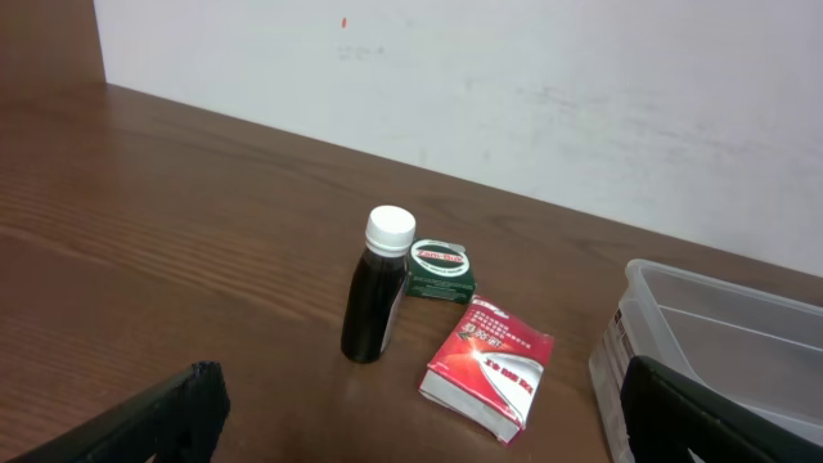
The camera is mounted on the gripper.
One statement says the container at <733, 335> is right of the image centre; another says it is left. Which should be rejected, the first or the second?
the second

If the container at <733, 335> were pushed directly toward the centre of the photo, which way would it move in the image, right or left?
left

